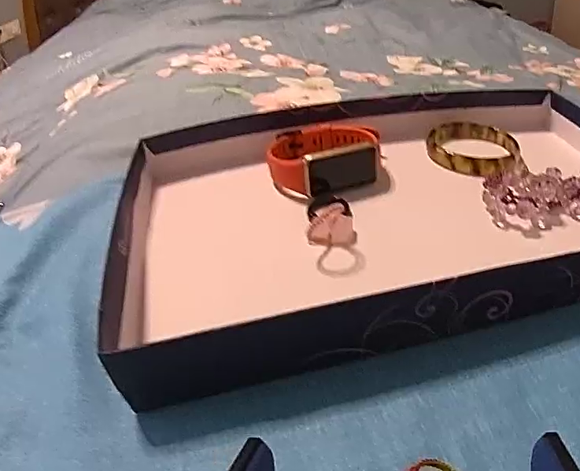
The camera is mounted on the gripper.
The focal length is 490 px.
[request] Quick one: the spot at pixel (541, 71) nearer the lens than the spot at pixel (419, 410)?
a: No
b: Yes
[reply] a: No
[request] Could you estimate how far the spot at pixel (270, 181) is from the camera?
a: 61.5 centimetres
b: 276.5 centimetres
c: 130.4 centimetres
d: 29.0 centimetres
[reply] d: 29.0 centimetres
[request] the spot at pixel (445, 429) or the spot at pixel (476, 116) nearer to camera
a: the spot at pixel (445, 429)
b: the spot at pixel (476, 116)
[reply] a: the spot at pixel (445, 429)
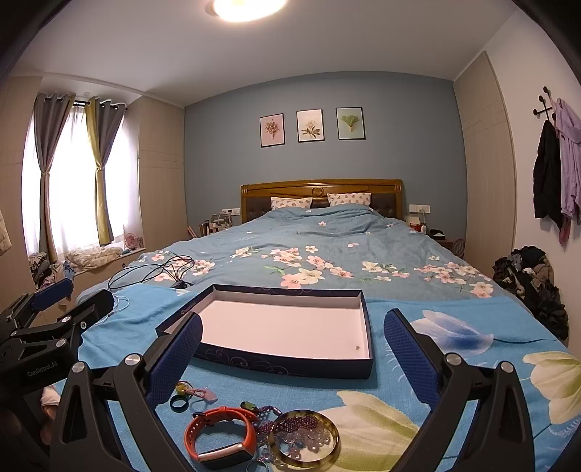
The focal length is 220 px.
[request] Quick one: the spot at pixel (361, 180) nearer the lens than the spot at pixel (216, 246)?
a: No
b: Yes
[reply] a: No
[request] Could you estimate how far the spot at pixel (315, 77) is from the camera?
a: 201.4 centimetres
b: 122.5 centimetres
[reply] a: 201.4 centimetres
[request] the spot at pixel (185, 280) or the spot at pixel (419, 228) nearer to camera
a: the spot at pixel (419, 228)
b: the spot at pixel (185, 280)
[reply] b: the spot at pixel (185, 280)
